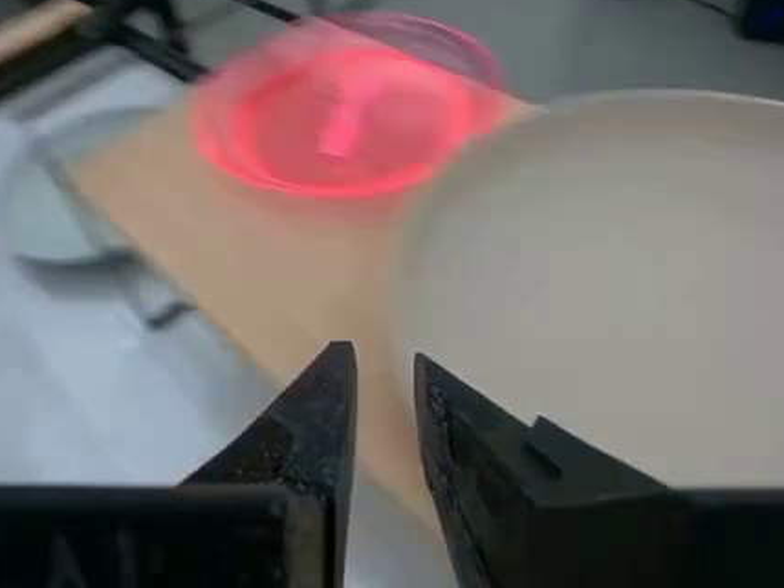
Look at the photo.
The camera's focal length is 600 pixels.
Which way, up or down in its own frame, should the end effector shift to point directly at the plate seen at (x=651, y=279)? In gripper coordinates, the vertical direction toward the plate seen at (x=651, y=279) is down.
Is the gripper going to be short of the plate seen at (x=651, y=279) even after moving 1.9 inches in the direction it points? Yes
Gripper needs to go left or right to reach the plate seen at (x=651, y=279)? Relative to my fingers, the plate seen at (x=651, y=279) is on my right.
